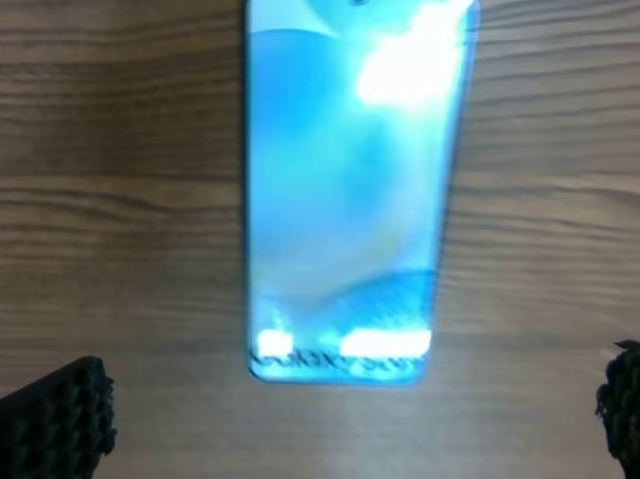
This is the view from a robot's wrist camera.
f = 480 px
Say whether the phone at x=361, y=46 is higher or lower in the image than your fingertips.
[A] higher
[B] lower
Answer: [A] higher
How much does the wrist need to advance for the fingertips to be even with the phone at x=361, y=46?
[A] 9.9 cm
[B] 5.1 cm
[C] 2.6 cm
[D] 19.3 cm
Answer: [A] 9.9 cm
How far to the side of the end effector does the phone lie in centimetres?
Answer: 0.6 cm to the right.
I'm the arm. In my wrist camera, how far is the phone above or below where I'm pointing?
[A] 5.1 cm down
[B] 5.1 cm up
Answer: [B] 5.1 cm up
